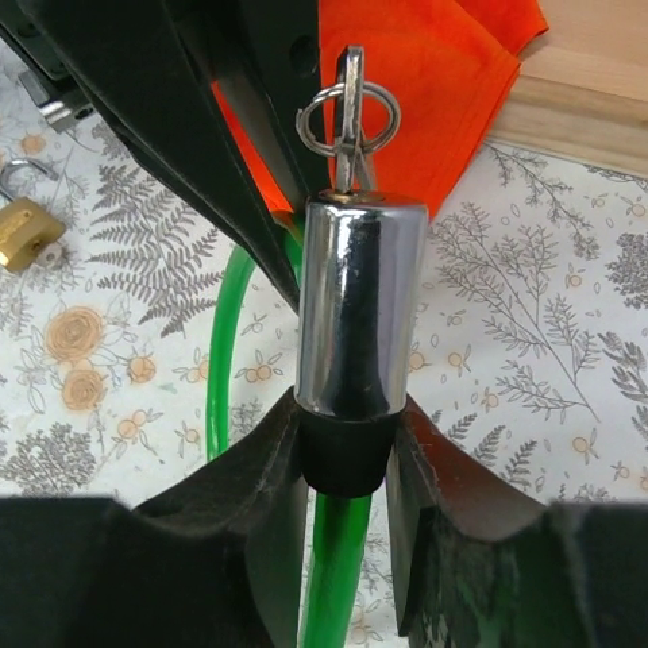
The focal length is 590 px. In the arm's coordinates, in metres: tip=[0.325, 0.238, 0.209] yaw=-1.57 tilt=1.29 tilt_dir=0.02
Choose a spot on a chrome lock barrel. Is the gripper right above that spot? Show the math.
Chrome lock barrel: pixel (361, 297)
Going straight down, the gripper lands at: (347, 402)
Offset right in the picture: about 0.006 m
Offset up in the picture: about 0.002 m
Picture right, in the arm's axes = (cos(yaw), sin(yaw)) = (cos(-1.57), sin(-1.57)) = (0.001, -1.000)
Picture up, in the arm's axes = (-sin(yaw), cos(yaw)) = (1.000, 0.001)
Move = offset right * picture right + offset up * picture up = 0.006 * (0.001, -1.000) + 0.002 * (1.000, 0.001) = (0.002, -0.006) m
New position = tip + move = (0.325, 0.238) + (0.002, -0.006) = (0.327, 0.232) m
Distance to move = sqrt(0.002^2 + (-0.006)^2) = 0.006 m
Lined up (within 0.02 m)? 0.006 < 0.02, so yes
